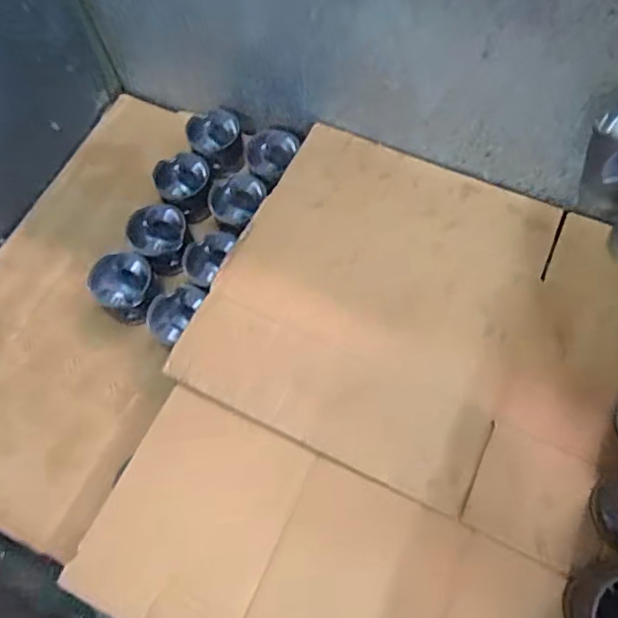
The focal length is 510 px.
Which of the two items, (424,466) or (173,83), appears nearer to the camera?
(424,466)

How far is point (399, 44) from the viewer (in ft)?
2.057

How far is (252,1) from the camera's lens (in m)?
0.655

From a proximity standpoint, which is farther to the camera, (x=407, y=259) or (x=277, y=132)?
(x=277, y=132)

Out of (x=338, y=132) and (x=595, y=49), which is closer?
(x=595, y=49)

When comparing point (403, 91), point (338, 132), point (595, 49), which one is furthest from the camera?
point (338, 132)

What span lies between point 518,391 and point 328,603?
0.329m

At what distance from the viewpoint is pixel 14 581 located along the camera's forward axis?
644mm

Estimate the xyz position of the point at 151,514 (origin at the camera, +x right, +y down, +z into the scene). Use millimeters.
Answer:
(-179, 234, 594)

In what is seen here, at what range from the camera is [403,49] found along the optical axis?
630mm

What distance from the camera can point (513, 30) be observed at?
54.8cm

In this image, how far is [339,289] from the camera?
705mm

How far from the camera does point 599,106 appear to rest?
57.6cm

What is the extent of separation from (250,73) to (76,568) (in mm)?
694

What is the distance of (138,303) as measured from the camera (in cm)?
73.8

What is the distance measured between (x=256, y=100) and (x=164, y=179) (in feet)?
0.637

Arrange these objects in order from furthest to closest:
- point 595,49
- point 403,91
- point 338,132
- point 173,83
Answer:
point 173,83
point 338,132
point 403,91
point 595,49

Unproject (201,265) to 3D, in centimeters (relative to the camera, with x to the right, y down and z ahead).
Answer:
(-16.1, -6.6, 77.0)

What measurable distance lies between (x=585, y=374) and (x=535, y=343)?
6.7 centimetres

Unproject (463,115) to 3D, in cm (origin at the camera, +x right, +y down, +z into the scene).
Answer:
(20.5, -25.8, 67.1)

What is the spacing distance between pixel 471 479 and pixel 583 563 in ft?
0.449

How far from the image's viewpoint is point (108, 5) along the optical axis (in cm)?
78.3

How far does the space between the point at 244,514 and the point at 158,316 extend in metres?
0.292
